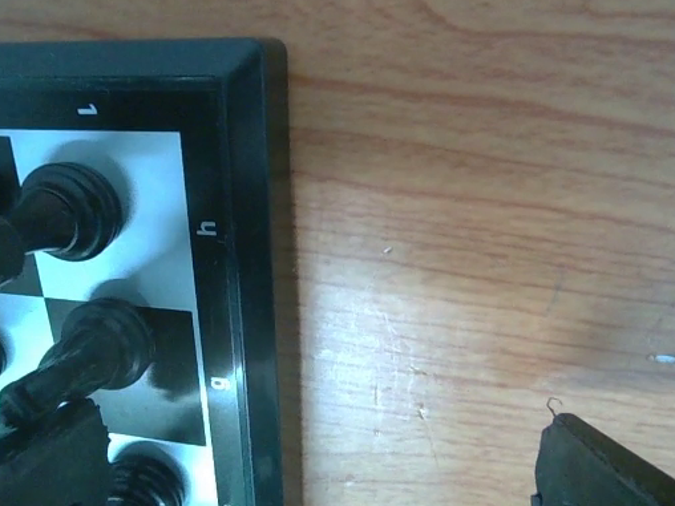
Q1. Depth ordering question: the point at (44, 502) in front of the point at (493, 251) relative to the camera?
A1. Yep.

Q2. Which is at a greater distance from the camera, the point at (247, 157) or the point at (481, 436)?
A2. point at (481, 436)

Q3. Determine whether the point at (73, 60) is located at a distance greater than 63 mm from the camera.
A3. Yep.

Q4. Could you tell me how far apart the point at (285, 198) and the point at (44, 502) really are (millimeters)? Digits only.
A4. 61

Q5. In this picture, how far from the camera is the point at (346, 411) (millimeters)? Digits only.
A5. 118

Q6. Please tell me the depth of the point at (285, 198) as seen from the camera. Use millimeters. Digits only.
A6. 98

